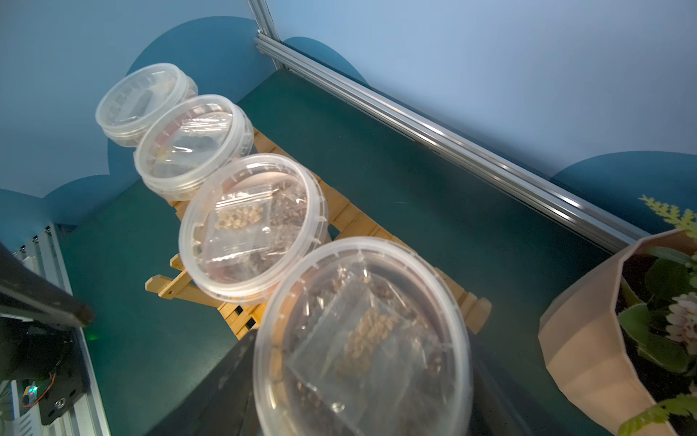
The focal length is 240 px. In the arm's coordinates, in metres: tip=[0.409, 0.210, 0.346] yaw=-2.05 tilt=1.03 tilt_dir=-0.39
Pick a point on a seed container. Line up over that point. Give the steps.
Seed container: at (362, 340)
Where the gripper would land: (350, 344)
Offset right in the picture ≈ 0.005 m
Offset up in the picture ≈ 0.001 m
Picture right, in the arm's axes = (cos(yaw), sin(yaw)) = (cos(-2.05), sin(-2.05)) = (-0.461, -0.887)
Picture up, in the arm's axes = (-sin(yaw), cos(yaw)) = (0.887, -0.461)
Move = offset right * picture right + offset up * picture up = 0.005 * (-0.461, -0.887) + 0.001 * (0.887, -0.461) = (-0.001, -0.005) m
Target = tip + move = (0.409, 0.210) + (-0.001, -0.005) = (0.408, 0.205) m
Length of the move = sqrt((-0.001)^2 + (-0.005)^2) = 0.005 m
Lined up before moving (within 0.02 m)? 0.005 < 0.02, so yes
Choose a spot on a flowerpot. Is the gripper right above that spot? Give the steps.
Flowerpot: at (585, 340)
Where the gripper would land: (350, 344)
Offset right in the picture ≈ 0.207 m
Offset up in the picture ≈ 0.018 m
Picture right, in the arm's axes = (cos(yaw), sin(yaw)) = (cos(-2.05), sin(-2.05)) = (-0.461, -0.887)
Picture up, in the arm's axes = (-sin(yaw), cos(yaw)) = (0.887, -0.461)
Move = offset right * picture right + offset up * picture up = 0.207 * (-0.461, -0.887) + 0.018 * (0.887, -0.461) = (-0.079, -0.192) m
Target = tip + move = (0.409, 0.210) + (-0.079, -0.192) = (0.330, 0.018) m
Length of the move = sqrt((-0.079)^2 + (-0.192)^2) = 0.208 m
Lined up (within 0.02 m)? 0.208 >= 0.02, so no
